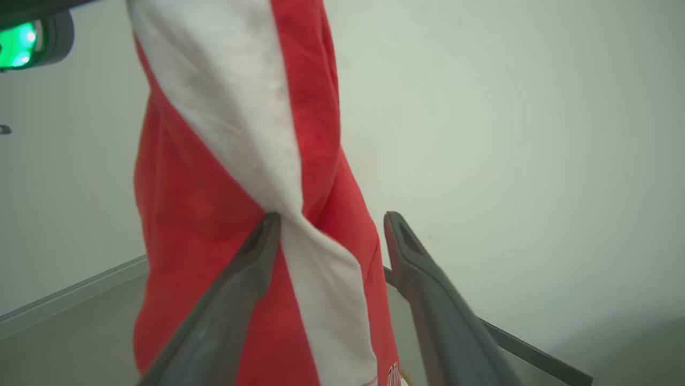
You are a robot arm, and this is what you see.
**Find the distance between the spot at column 457, row 33 and the camera. I need it in cm. A rough figure will do. Tell me briefly.**
Somewhere near 46 cm.

**Which one's further back, the spot at column 621, row 186 or the spot at column 345, row 114? Tell me briefly.**
The spot at column 345, row 114 is deeper.

**From the camera, how far is the spot at column 101, row 84 (cm)? A rough figure will do. Tell me briefly.**
It's 53 cm away.

**What is the depth value of the spot at column 533, row 228 (cm)? A rough figure will do. Tell me briefly.**
49 cm or so.

